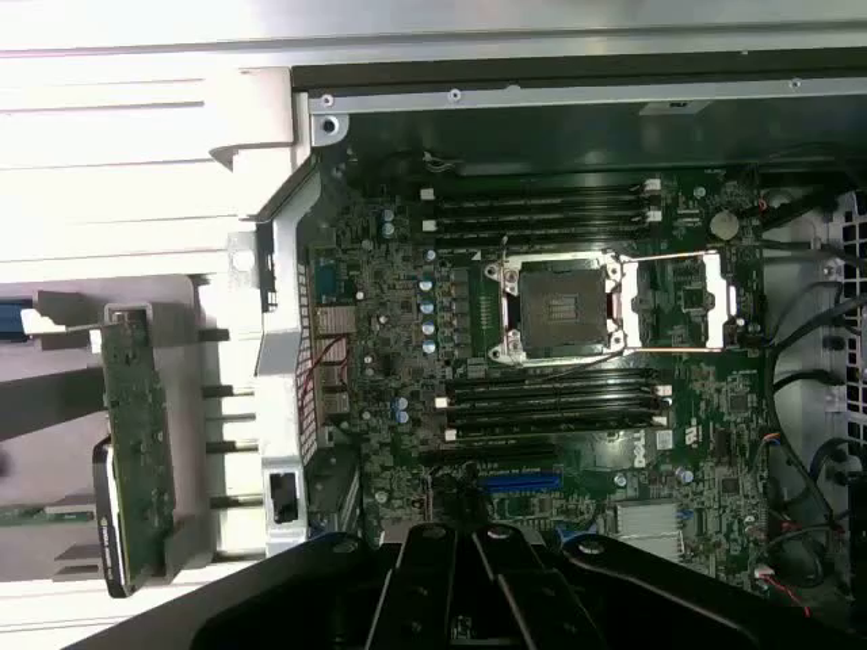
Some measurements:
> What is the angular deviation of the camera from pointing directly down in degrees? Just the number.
2
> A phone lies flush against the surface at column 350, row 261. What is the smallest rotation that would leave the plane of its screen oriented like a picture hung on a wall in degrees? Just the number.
86
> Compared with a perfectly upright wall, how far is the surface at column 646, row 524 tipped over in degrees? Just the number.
89
